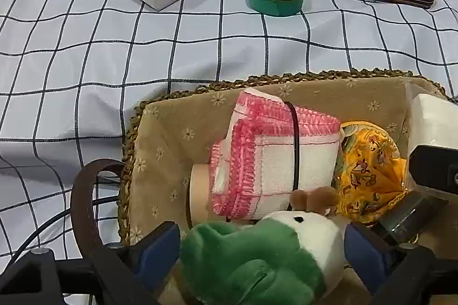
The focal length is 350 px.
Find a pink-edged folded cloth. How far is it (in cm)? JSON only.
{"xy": [276, 155], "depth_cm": 20.1}
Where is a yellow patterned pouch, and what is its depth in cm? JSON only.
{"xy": [369, 174], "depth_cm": 24.1}
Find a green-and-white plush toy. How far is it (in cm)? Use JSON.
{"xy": [262, 263], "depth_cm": 14.3}
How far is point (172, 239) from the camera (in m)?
0.128
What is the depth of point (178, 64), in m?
0.237
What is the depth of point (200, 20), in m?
0.269
